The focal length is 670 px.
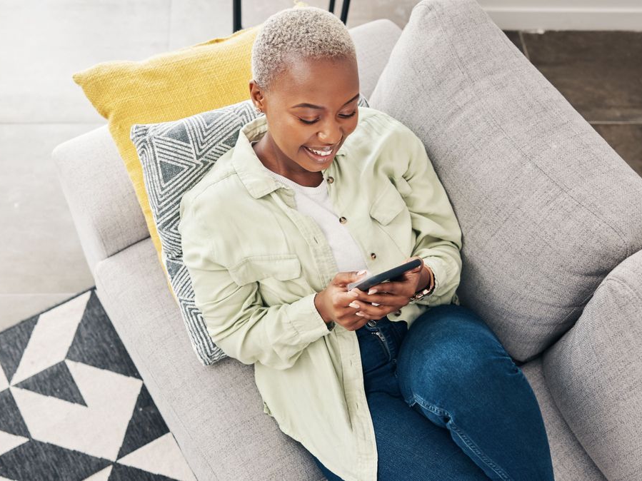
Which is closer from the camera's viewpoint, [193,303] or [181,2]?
[193,303]

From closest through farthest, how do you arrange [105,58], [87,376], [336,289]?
[336,289], [87,376], [105,58]

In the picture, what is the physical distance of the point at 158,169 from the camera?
48.9 inches

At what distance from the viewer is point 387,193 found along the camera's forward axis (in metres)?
1.27

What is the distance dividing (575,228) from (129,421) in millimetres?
1119

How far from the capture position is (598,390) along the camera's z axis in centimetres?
117

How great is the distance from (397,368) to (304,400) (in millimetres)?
180

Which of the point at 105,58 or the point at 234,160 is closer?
the point at 234,160

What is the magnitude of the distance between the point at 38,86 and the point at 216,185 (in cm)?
135

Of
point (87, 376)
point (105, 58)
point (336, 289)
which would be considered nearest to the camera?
point (336, 289)

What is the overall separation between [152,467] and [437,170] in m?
0.96

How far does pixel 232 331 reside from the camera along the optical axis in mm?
1177

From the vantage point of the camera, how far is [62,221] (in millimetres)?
1959

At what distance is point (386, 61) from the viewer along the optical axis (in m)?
1.62

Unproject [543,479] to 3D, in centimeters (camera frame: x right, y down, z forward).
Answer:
(36, 39, 111)

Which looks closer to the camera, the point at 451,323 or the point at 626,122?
the point at 451,323

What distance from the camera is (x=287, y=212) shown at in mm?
1201

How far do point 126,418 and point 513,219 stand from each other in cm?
104

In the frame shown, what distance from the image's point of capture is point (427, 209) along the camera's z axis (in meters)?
1.28

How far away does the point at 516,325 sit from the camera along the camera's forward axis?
4.18 feet

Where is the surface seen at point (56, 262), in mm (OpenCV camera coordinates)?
(-764, 63, 1881)

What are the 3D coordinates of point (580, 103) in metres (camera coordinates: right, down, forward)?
(0.89, -0.47, 2.35)

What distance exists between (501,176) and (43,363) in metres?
1.22
